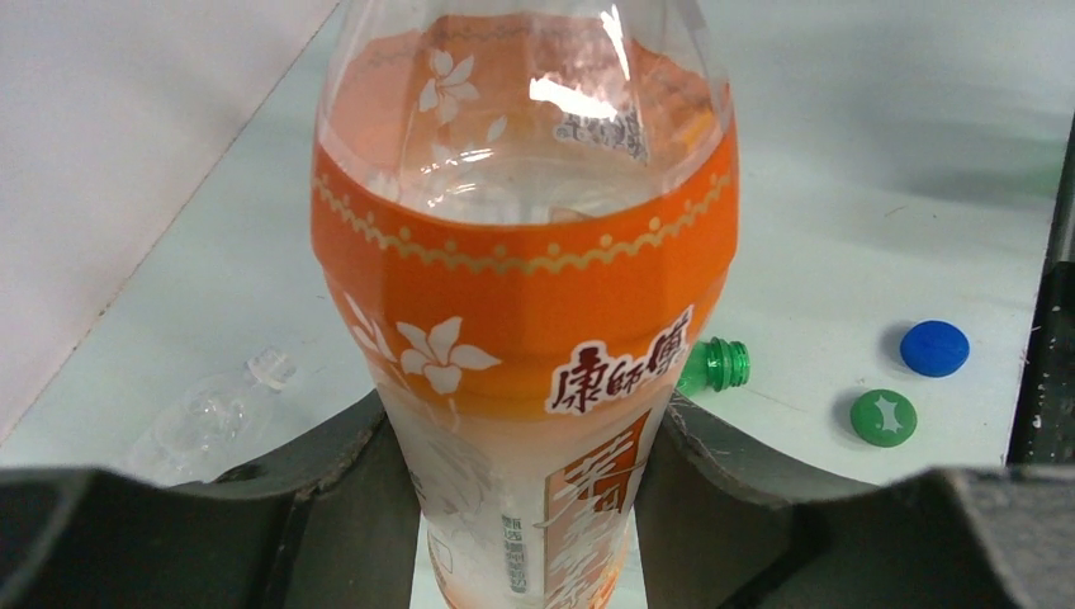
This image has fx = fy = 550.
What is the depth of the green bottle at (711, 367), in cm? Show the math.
True size: about 2.9 cm
Edge pixels: (707, 341), (716, 390)
Apparent size = sqrt((716 - 707)^2 + (390 - 341)^2) = 50 px
Distance from the camera = focal length * true size / apparent size = 550 * 2.9 / 50 = 31.9 cm
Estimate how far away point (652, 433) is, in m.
0.09
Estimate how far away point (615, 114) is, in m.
0.06
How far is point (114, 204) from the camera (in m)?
0.53
